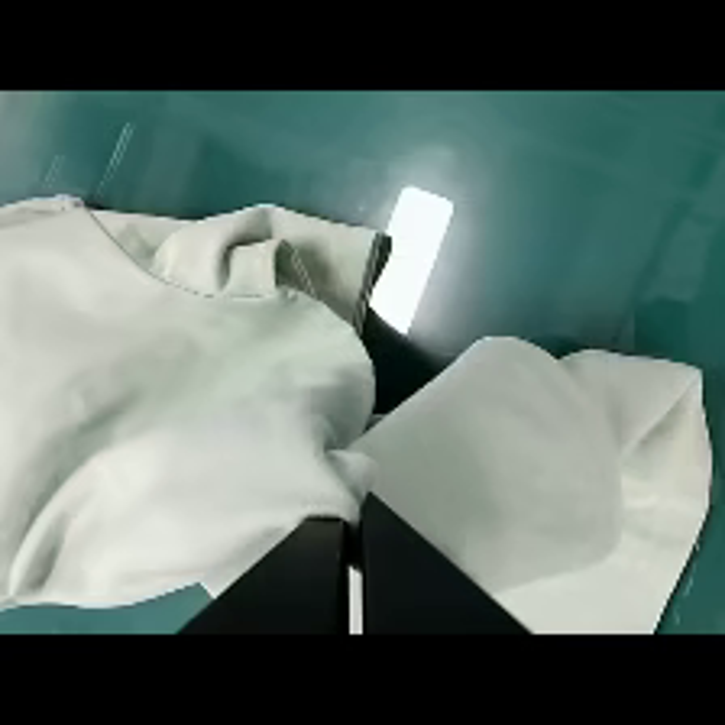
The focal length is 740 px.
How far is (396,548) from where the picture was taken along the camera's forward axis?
0.445ft

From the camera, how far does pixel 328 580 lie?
0.121m

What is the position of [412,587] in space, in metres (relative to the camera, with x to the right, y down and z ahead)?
(0.016, 0.030, 0.119)

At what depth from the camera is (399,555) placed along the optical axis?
0.437ft

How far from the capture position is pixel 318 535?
0.141m

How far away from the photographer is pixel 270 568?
0.126 m

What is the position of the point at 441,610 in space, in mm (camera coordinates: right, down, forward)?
(19, 31, 112)

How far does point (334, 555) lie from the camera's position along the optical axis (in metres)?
0.131

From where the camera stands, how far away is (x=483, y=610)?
4.40 inches

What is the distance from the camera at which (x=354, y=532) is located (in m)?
0.148

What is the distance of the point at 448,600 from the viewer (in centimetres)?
11.4
